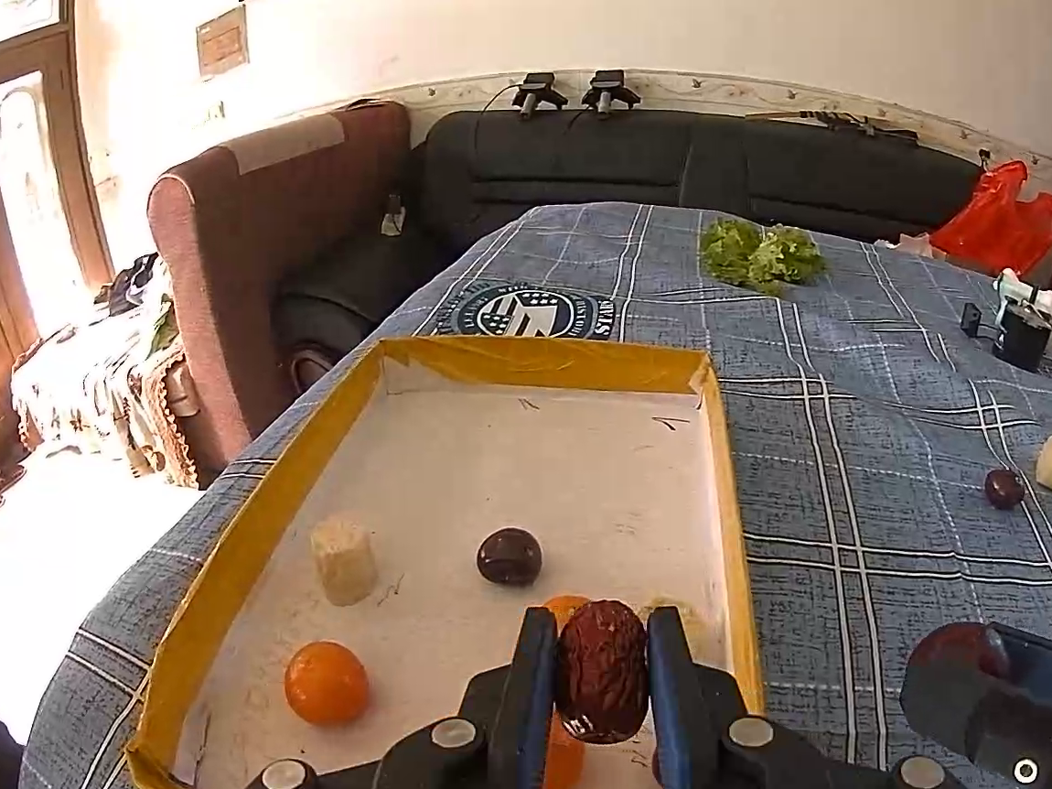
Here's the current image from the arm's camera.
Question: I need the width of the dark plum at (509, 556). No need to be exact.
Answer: 0.03 m or so.

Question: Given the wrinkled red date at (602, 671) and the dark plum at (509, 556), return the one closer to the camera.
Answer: That would be the wrinkled red date.

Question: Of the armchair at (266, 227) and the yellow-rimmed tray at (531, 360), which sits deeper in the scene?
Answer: It would be the armchair.

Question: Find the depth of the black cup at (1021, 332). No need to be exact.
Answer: It's 0.43 m away.

